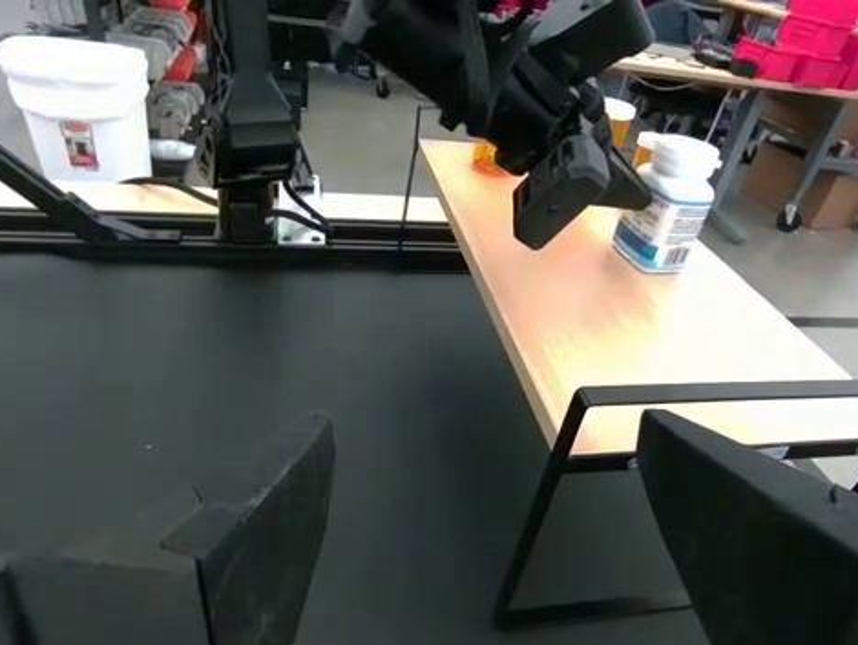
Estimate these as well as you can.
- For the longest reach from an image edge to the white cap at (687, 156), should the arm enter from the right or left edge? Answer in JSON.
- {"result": "left"}
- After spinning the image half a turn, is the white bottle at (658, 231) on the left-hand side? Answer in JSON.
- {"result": "yes"}
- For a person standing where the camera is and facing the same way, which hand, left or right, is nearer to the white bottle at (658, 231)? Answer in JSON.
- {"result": "right"}
